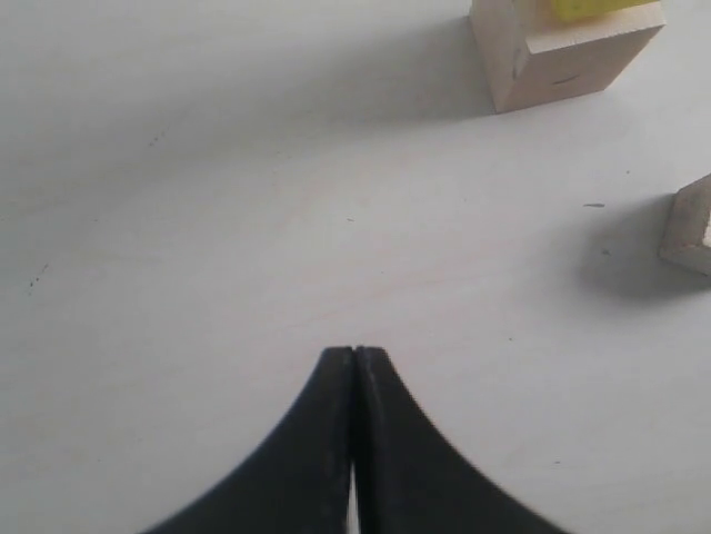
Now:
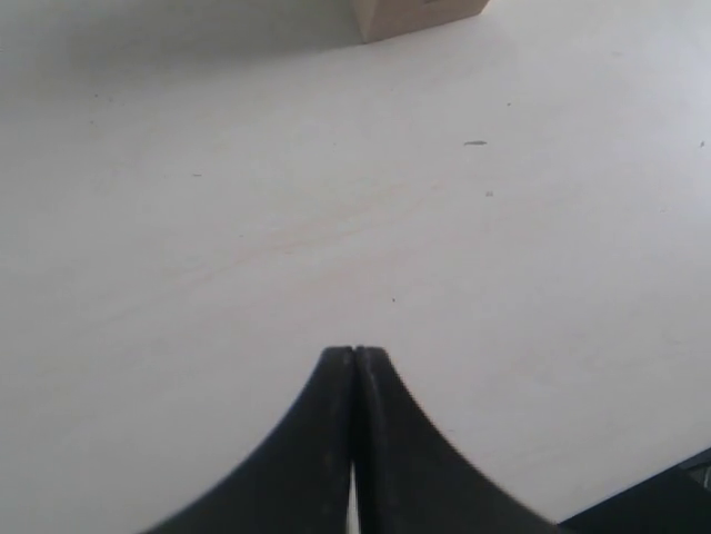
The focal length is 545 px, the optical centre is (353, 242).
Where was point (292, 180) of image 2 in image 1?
[426, 228]
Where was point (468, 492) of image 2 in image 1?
on the gripper
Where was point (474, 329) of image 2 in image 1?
[582, 374]
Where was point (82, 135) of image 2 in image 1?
[265, 183]
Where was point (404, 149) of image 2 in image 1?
[527, 207]
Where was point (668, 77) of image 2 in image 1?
out of view
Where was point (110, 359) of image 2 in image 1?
[273, 363]
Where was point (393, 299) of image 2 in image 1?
[508, 339]
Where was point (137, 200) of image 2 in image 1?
[301, 237]
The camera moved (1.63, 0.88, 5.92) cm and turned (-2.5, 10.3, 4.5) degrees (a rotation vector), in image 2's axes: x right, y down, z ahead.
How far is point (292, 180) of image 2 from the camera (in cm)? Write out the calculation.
Same point in image 1: (426, 228)
Lens distortion: small
Without the rotation = (426, 228) rotated by (2.5, -10.3, -4.5) degrees = (325, 203)
Disparity in x = 325 − 292 = 33 px
Pixels from centre = 325 − 353 = -28 px
Depth = (focal length × move right − pixels from centre × move ahead) / disparity = (545 × 1.63 − (-28) × 5.92) / 33 = (888.35 − (-165.76)) / 33 = 1054.11 / 33 = 31.9 cm
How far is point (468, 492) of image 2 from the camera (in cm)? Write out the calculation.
Same point in image 1: it moves with the camera, so can't triangulate
Depth ≈ 6.7 cm
